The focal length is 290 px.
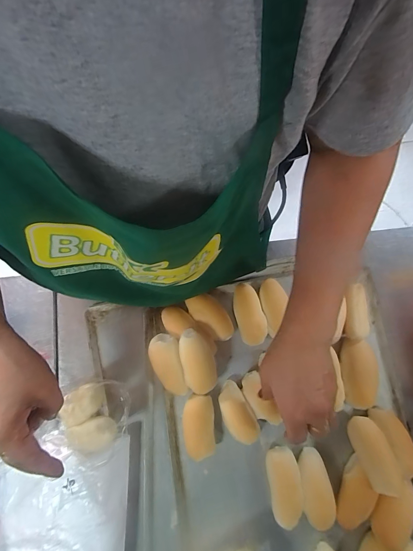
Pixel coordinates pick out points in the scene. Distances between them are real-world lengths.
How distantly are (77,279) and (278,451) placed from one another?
0.335 meters

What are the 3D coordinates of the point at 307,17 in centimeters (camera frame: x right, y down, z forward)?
(4.4, -11.3, 12.8)

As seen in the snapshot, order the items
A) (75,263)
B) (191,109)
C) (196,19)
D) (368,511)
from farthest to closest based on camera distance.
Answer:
(368,511) > (75,263) > (191,109) > (196,19)

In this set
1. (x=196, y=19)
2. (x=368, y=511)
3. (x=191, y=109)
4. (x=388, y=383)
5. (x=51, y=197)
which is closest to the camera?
(x=196, y=19)

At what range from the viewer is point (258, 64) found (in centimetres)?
14.4

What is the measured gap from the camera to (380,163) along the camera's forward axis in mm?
270

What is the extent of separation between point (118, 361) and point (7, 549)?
0.799ft

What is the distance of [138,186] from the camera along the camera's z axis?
6.89 inches

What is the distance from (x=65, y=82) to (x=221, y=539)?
0.507 m

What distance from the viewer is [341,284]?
0.283 m

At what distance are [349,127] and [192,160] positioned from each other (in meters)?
0.121

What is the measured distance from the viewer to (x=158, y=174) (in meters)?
0.173

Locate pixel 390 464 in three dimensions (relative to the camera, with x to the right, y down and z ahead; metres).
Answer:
(0.219, 0.225, 0.346)

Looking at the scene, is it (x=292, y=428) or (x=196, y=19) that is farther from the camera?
(x=292, y=428)

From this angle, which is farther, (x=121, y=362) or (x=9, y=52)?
(x=121, y=362)

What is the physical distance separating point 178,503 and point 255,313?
0.269 meters

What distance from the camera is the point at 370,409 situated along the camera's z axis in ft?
1.286

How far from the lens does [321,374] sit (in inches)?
11.33

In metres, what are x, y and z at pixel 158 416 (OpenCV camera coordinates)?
(-0.067, 0.196, 0.404)

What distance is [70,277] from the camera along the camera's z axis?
0.810 ft

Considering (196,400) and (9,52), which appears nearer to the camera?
(9,52)

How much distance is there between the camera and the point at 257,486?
39.4cm

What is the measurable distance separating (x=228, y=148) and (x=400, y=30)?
99 mm
